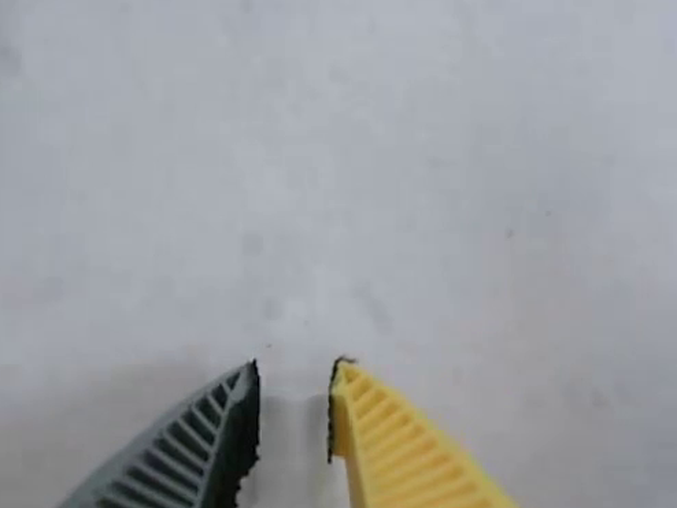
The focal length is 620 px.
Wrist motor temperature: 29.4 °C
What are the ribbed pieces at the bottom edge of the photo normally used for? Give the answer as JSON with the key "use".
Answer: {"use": "gripping and holding objects"}
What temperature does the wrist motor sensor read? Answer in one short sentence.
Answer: The wrist motor reads 29.4 °C.
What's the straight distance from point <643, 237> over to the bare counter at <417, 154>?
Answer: approximately 6.8 cm
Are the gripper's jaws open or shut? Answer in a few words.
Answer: Slightly open
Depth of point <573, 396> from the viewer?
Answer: approximately 16.6 cm
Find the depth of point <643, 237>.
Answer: approximately 17.5 cm
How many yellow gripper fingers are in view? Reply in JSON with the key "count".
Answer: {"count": 1}
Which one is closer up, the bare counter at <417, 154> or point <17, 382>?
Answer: point <17, 382>
